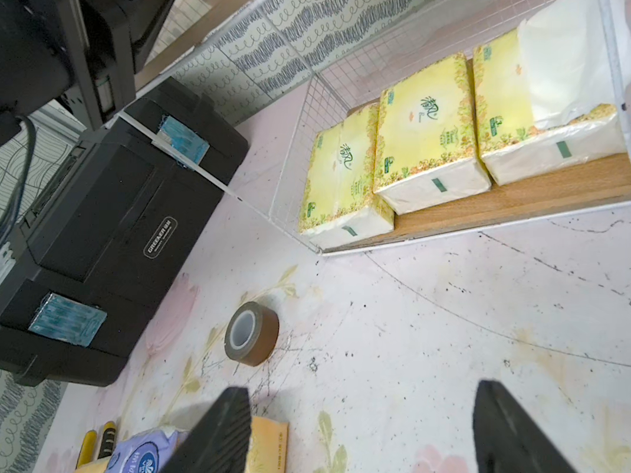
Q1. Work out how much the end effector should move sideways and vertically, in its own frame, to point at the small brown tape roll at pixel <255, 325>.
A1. left 109 mm and down 221 mm

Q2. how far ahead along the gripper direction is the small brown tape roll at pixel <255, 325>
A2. 239 mm

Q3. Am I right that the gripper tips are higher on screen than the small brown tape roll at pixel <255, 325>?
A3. no

